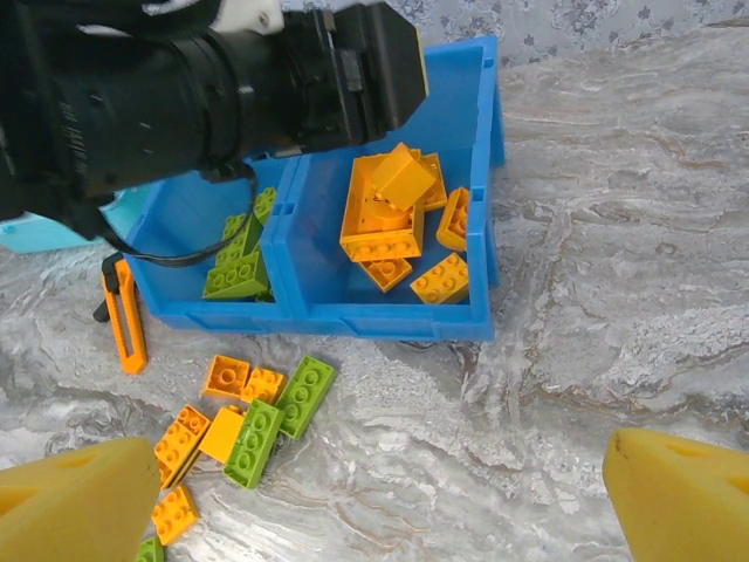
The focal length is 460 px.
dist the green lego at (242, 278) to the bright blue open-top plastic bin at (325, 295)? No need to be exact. Approx. 9 centimeters
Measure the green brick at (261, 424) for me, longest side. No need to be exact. Approx. 6 centimeters
